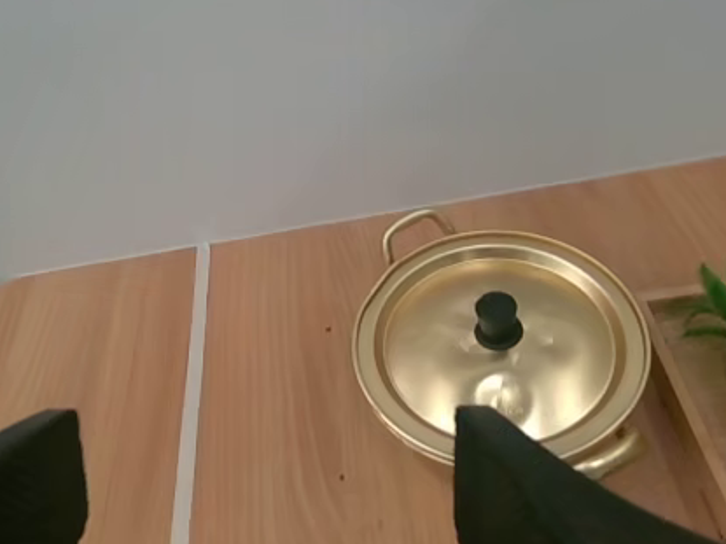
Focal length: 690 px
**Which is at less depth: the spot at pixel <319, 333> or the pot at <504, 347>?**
The pot at <504, 347>

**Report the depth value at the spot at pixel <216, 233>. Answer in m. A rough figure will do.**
0.60 metres

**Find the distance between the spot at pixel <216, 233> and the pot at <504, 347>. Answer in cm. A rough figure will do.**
31 centimetres

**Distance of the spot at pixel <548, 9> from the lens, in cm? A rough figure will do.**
47 centimetres

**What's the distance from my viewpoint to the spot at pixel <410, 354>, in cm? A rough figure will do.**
41 centimetres

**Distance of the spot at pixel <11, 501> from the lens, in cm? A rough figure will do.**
9 centimetres

